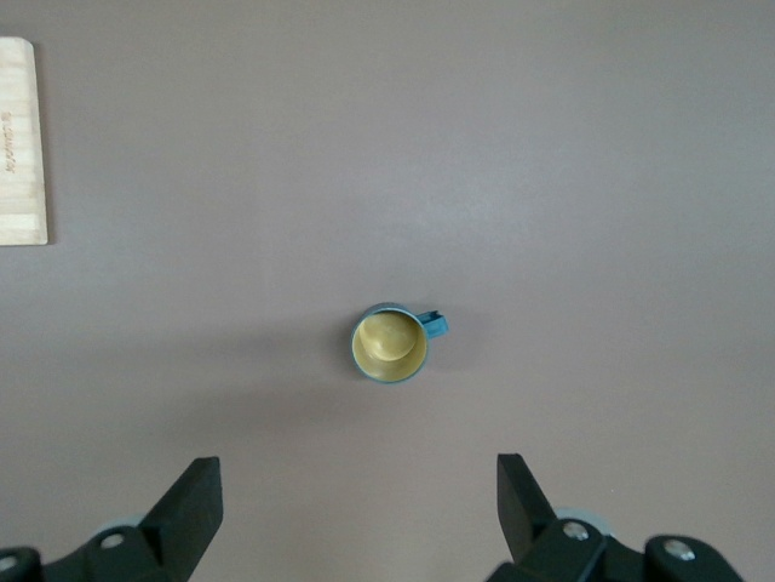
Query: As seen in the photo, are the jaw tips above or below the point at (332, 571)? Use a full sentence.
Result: In the photo, the jaw tips are above the point at (332, 571).
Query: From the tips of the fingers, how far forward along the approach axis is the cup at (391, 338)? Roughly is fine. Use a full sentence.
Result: Along the tool axis, the cup at (391, 338) sits beyond the tool tip by 42 cm.
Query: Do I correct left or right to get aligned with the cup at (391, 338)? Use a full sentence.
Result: To center on the cup at (391, 338), the arm must translate right.
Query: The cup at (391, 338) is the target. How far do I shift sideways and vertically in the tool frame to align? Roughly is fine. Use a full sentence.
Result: To center the cup at (391, 338) on the tool axis, the gripper moves 2 cm right and 5 cm down.
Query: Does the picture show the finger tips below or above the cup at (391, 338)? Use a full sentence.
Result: The finger tips appear below the cup at (391, 338) in the picture.
